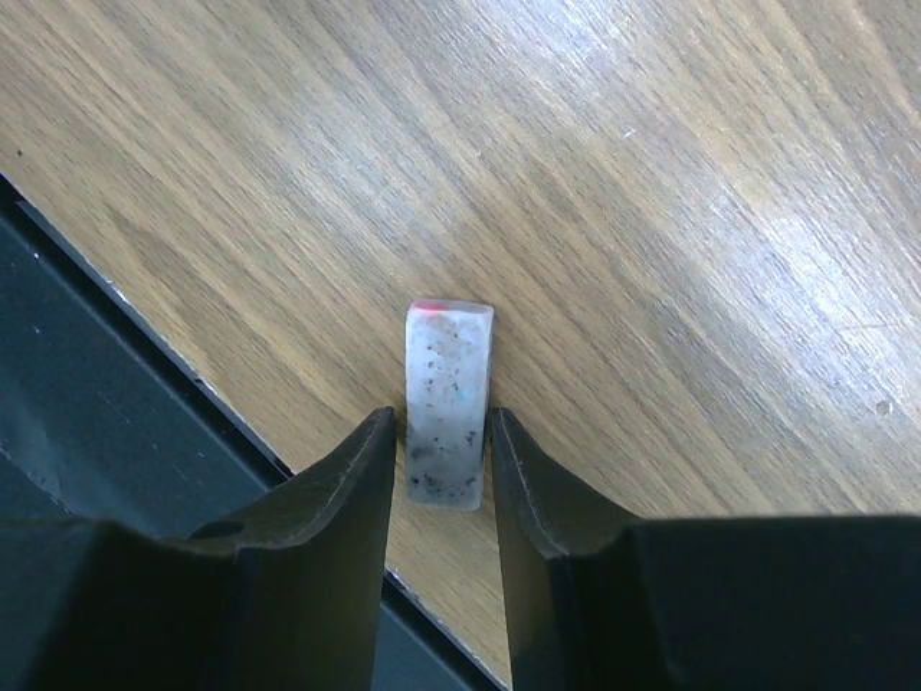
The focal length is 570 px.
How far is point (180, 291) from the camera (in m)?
0.155
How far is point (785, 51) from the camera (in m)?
0.117
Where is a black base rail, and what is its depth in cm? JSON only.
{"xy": [114, 375], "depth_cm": 16.7}
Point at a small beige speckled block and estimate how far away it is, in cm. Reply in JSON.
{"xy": [449, 403], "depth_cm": 13.9}
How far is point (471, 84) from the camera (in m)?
0.128
